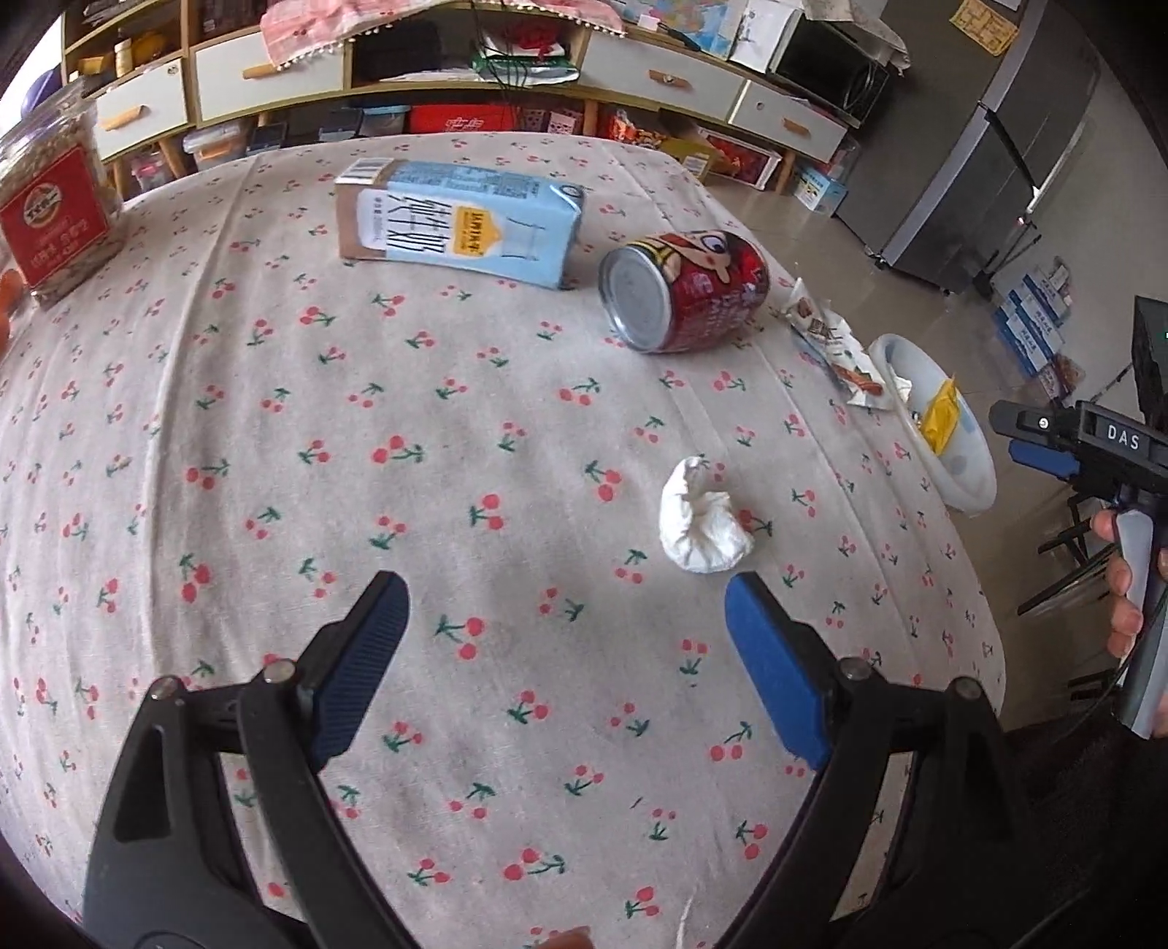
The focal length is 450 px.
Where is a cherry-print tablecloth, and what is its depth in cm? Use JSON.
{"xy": [293, 468], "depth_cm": 14.4}
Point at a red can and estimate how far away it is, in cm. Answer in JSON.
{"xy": [683, 296], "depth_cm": 17.4}
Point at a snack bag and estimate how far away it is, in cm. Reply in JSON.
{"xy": [840, 351], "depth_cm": 26.2}
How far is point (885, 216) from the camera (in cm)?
113.1
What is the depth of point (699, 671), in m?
0.140
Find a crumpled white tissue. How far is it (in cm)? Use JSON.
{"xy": [701, 523], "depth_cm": 15.3}
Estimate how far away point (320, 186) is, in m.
0.232
